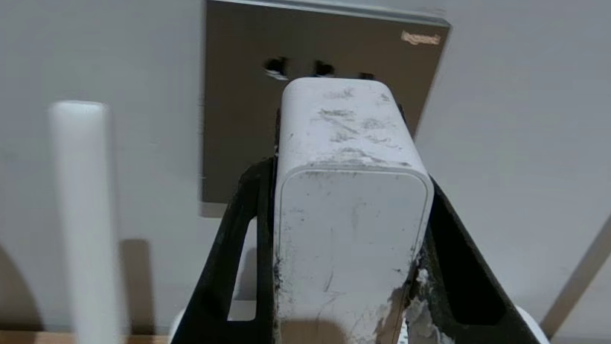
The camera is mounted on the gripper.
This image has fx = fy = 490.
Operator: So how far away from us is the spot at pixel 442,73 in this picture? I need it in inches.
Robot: approx. 7.6 in
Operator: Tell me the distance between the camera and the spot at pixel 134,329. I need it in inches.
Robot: approx. 10.6 in
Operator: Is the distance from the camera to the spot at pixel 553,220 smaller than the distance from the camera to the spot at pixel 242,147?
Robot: nope
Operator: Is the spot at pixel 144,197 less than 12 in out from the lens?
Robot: yep
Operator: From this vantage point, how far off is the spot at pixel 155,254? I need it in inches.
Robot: approx. 9.4 in
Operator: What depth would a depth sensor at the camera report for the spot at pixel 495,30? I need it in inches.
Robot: approx. 7.2 in
